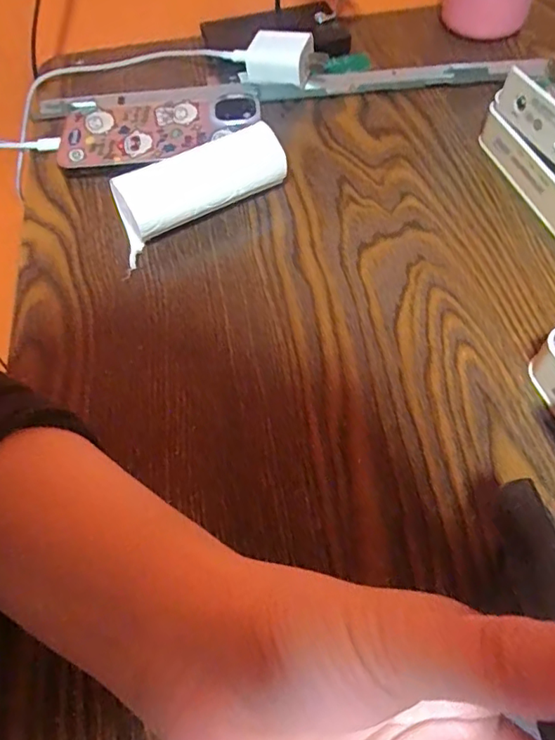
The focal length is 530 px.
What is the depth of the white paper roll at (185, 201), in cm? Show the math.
Opposite edges: (123, 225), (275, 135)
Actual size ≈ 10.9 cm
Size in the image = √((275 − 123)² + (225 − 135)²) = 177 px
Depth = focal length × actual size ÷ size in the image = 530 × 10.9 ÷ 177 = 32.6 cm
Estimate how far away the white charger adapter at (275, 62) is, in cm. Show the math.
Opposite edges: (244, 52), (313, 52)
Actual size ≈ 5.2 cm
Size in the image = 313 − 244 = 69 px
Depth = focal length × actual size ÷ size in the image = 530 × 5.2 ÷ 69 = 39.9 cm
